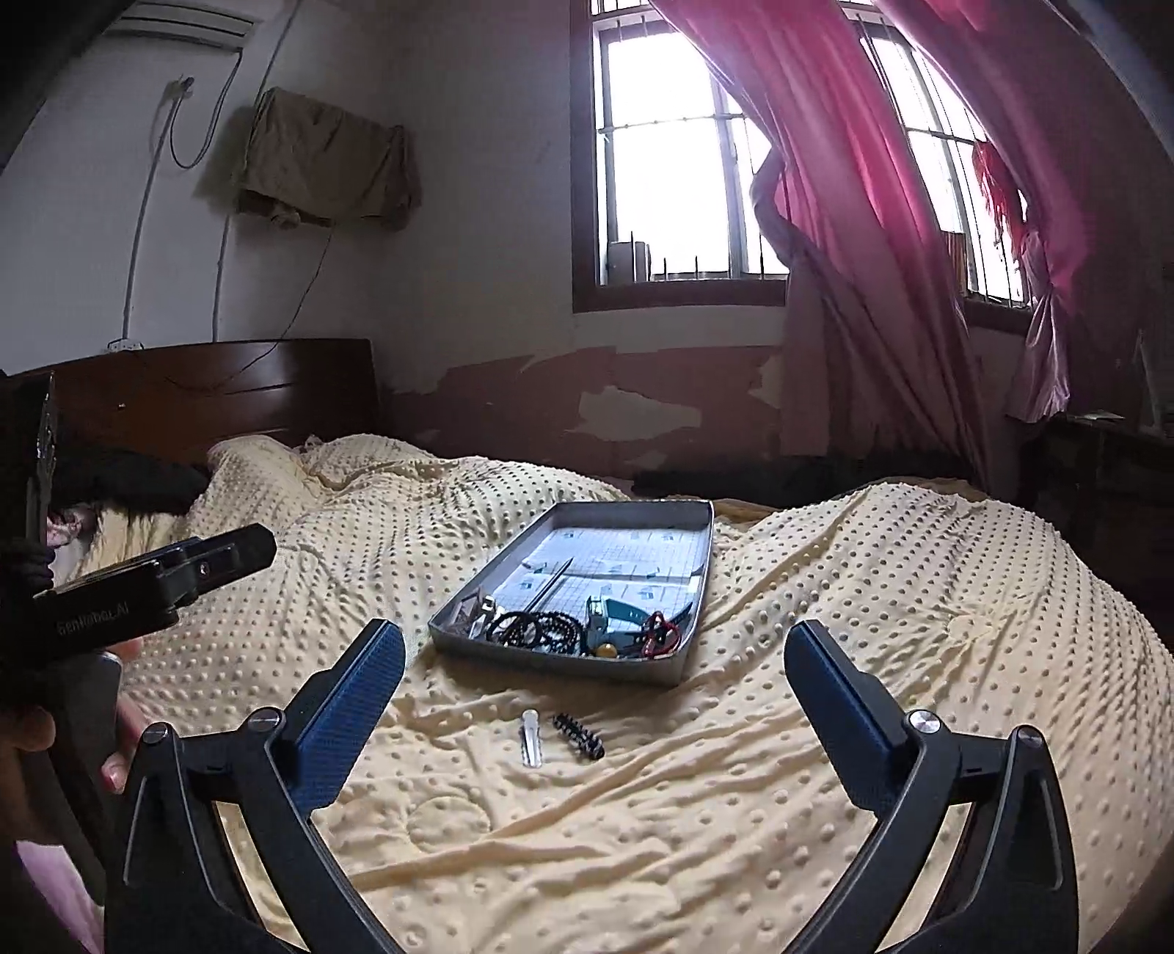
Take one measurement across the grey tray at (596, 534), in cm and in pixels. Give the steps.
Actual size ≈ 26.1 cm
Edge pixels: (478, 572), (703, 594)
Size in the image = √((703 − 478)² + (594 − 572)²) = 226 px
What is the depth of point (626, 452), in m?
1.375
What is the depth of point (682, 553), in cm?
56.6
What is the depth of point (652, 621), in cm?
39.0
